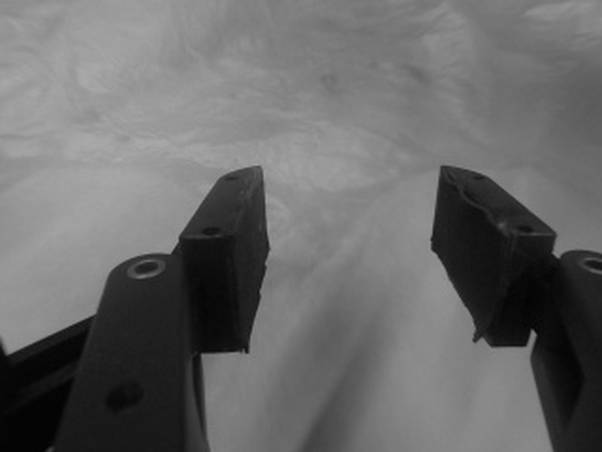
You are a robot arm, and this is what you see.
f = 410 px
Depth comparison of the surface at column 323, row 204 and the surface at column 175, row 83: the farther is the surface at column 175, row 83.
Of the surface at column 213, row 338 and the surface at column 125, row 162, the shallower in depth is the surface at column 213, row 338.
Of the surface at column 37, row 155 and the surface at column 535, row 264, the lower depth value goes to the surface at column 535, row 264.
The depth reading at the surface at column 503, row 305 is 3 inches.
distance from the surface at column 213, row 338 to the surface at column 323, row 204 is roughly 3 inches
